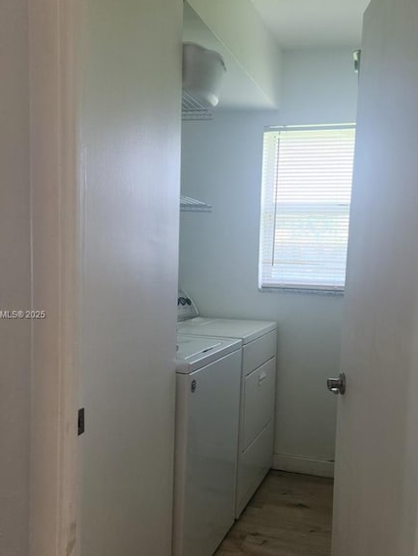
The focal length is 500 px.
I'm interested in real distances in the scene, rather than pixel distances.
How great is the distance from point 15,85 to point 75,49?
0.39 ft

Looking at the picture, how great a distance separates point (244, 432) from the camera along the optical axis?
2466 mm

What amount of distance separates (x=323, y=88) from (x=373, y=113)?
1828 millimetres

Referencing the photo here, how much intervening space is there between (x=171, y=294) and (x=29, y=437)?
902mm

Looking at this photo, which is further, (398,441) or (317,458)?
(317,458)

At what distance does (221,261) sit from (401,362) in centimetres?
225

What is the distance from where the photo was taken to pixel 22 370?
899mm

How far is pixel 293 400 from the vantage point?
312cm

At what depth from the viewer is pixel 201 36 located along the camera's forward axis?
2113 millimetres

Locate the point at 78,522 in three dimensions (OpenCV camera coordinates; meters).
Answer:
(-0.26, 0.48, 0.96)

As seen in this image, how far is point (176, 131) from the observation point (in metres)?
1.72

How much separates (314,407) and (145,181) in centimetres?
211

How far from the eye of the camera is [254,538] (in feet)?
7.50

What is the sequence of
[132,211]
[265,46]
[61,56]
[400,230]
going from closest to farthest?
1. [61,56]
2. [400,230]
3. [132,211]
4. [265,46]

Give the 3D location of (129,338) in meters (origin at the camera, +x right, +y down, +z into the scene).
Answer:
(-0.22, 0.17, 1.43)

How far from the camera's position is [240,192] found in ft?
10.4

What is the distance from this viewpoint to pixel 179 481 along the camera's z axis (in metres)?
1.77

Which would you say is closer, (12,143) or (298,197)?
(12,143)

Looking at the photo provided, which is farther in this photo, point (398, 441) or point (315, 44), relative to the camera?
point (315, 44)

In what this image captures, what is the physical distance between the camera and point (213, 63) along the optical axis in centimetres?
200

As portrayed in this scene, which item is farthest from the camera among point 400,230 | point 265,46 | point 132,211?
point 265,46

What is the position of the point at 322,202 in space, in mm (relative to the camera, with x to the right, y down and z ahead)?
(693, -454, 3052)

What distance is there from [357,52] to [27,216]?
151cm
